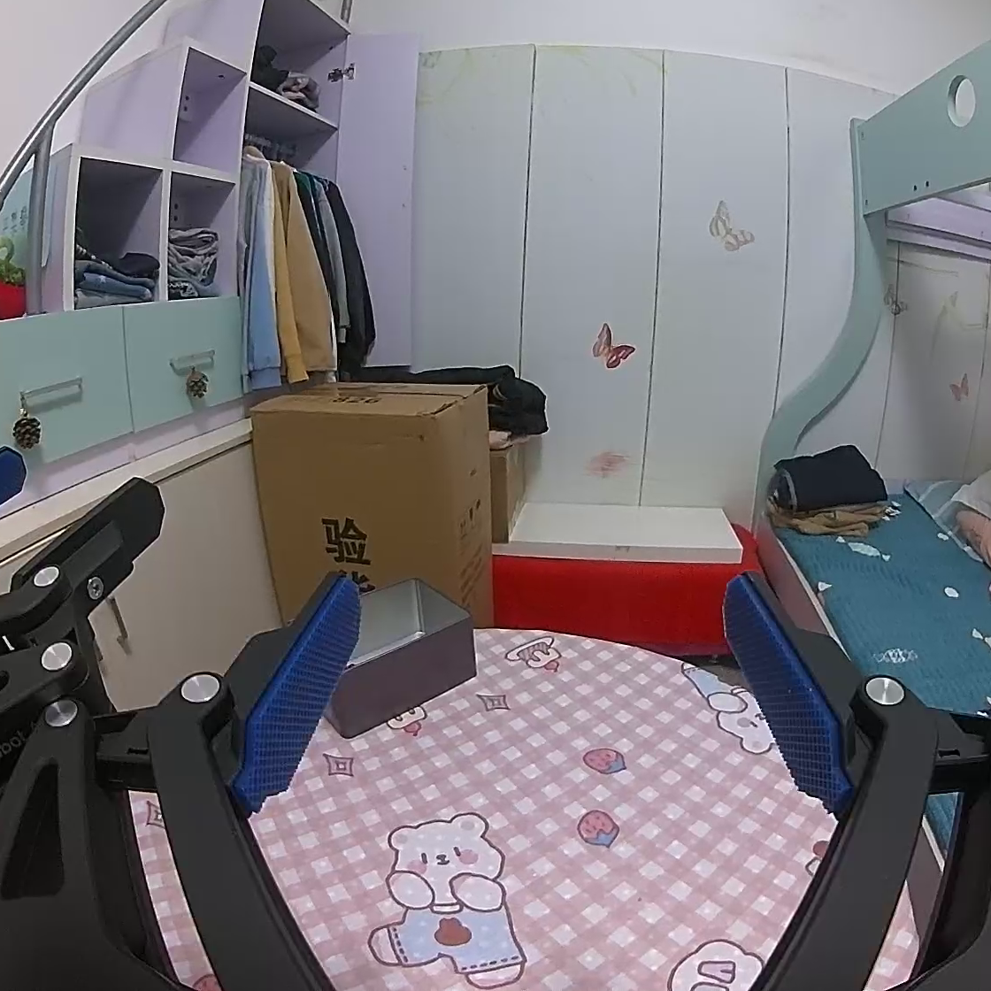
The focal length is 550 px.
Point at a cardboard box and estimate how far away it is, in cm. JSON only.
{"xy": [510, 462], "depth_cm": 143.4}
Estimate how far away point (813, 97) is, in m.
1.34
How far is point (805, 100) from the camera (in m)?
1.34
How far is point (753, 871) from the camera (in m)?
0.24
